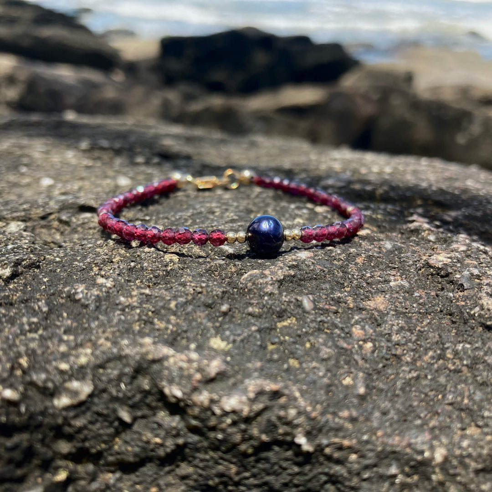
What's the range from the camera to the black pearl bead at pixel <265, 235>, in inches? 5.6in
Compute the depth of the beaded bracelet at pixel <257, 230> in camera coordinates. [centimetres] 14.3cm
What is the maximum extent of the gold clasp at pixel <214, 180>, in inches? 0.8in
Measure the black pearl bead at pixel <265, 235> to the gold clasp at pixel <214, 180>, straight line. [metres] 0.042m
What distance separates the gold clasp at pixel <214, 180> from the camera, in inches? 7.1in
